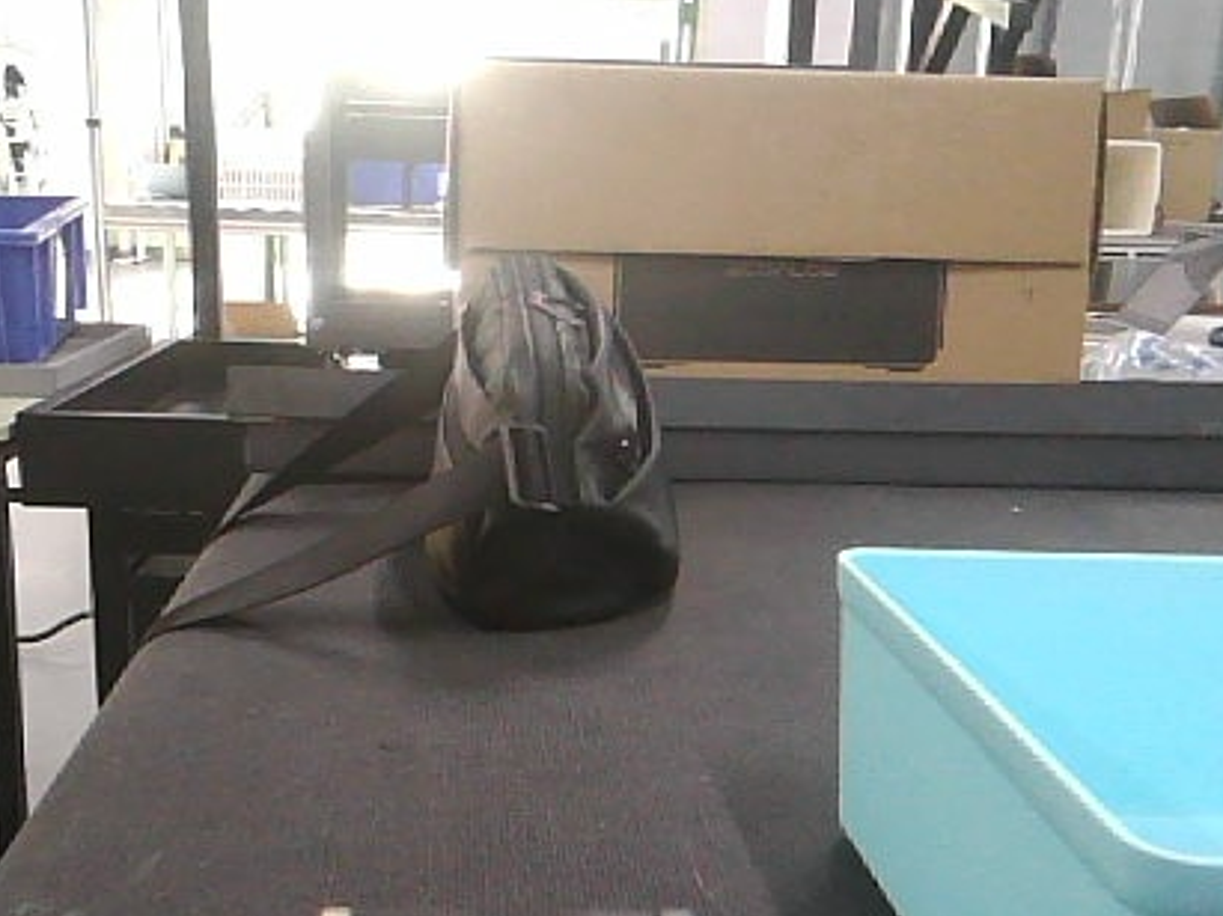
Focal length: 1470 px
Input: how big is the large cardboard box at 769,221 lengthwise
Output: approximately 46.2 centimetres
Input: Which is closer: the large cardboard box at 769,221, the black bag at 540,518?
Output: the black bag
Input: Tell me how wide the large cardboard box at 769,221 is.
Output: approximately 21.0 centimetres
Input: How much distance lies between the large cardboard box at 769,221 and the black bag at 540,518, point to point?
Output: approximately 45.0 centimetres
